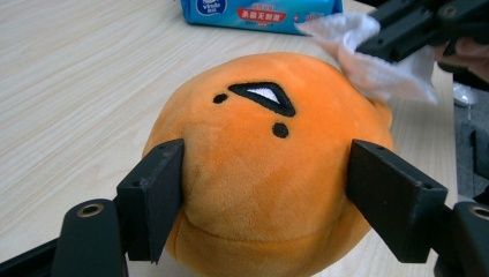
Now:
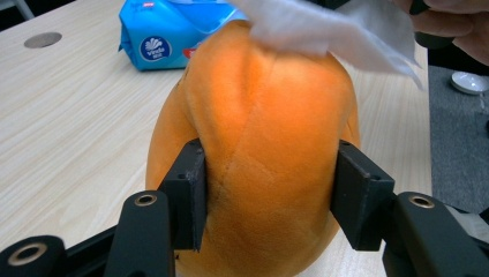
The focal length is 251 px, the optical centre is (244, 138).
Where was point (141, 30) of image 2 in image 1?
out of view
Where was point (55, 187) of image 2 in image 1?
[123, 114]
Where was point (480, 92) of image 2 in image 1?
[469, 105]
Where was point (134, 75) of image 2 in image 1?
[184, 27]
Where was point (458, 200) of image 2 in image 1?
hidden
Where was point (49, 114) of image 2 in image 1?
[105, 50]
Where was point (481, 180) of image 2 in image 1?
[459, 184]
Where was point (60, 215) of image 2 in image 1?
[132, 137]
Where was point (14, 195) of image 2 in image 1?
[85, 115]
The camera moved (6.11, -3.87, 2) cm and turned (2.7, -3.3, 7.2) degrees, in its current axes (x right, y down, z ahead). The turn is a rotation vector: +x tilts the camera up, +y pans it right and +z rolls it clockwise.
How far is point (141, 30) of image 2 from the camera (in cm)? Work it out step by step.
In image 1: out of view, so can't triangulate
Depth ≈ 27.3 cm
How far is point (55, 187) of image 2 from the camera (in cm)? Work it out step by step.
In image 1: (123, 114)
Lens distortion: small
Corrected for the turn = (123, 114) rotated by (-2.7, 3.3, -7.2) degrees = (139, 140)
Disparity in x = 139 - 55 = 84 px
Pixels from centre = 139 - 244 = -105 px
Depth = (focal length × move right - pixels from centre × move ahead) / disparity = (251 × 6.11 - (-105) × 2) / 84 = (1533.61 - (-210)) / 84 = 1743.61 / 84 = 20.8 cm
